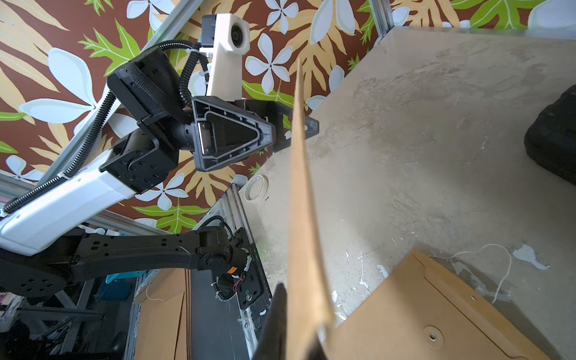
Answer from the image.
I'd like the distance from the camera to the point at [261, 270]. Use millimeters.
512 mm
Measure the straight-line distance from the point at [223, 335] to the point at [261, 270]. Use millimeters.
164 mm
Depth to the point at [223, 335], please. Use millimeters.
485 mm
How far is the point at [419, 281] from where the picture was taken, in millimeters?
314 mm
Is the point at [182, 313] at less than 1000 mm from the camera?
yes
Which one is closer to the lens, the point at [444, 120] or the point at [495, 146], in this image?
the point at [495, 146]
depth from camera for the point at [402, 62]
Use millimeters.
547 mm
